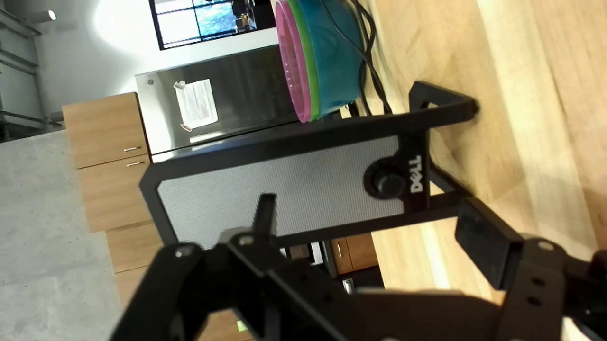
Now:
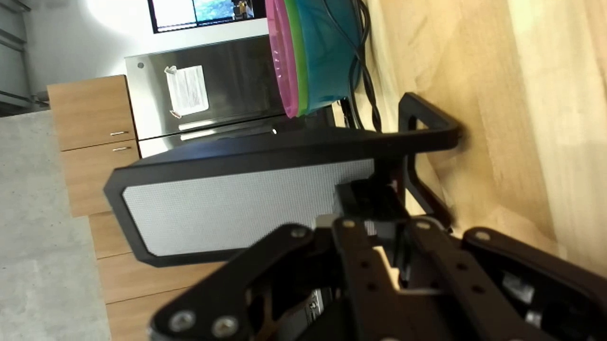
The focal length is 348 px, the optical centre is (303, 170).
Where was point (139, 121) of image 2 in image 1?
[150, 136]
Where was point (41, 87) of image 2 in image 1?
[54, 108]
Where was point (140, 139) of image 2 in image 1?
[153, 153]
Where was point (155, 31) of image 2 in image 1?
[161, 48]
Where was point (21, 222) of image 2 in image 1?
[40, 240]
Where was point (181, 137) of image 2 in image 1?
[192, 150]
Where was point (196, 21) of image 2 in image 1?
[200, 35]
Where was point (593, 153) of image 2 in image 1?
[551, 132]
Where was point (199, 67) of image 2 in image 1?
[207, 81]
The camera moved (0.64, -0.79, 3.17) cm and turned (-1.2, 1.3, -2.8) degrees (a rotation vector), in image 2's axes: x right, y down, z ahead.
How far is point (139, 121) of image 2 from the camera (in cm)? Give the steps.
In image 1: (150, 136)
Lens distortion: small
Corrected for the turn = (150, 136) rotated by (1.2, -1.3, 2.8) degrees = (142, 121)
Parallax in x = 142 - 139 = 3 px, too small to triangulate
Depth ≈ 207.6 cm
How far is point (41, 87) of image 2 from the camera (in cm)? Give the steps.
In image 1: (54, 108)
Lens distortion: small
Corrected for the turn = (54, 108) rotated by (1.2, -1.3, 2.8) degrees = (44, 87)
Parallax in x = 44 - 41 = 3 px, too small to triangulate
Depth ≈ 385.1 cm
